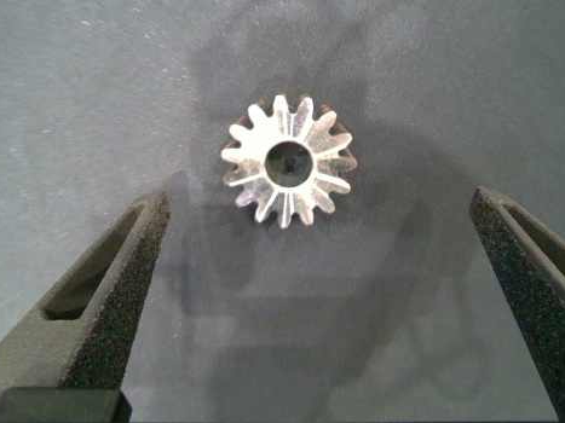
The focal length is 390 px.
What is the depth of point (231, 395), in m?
0.189
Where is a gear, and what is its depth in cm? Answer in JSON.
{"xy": [290, 164], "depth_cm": 13.2}
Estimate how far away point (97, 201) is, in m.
0.155
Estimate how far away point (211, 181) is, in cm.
15.2
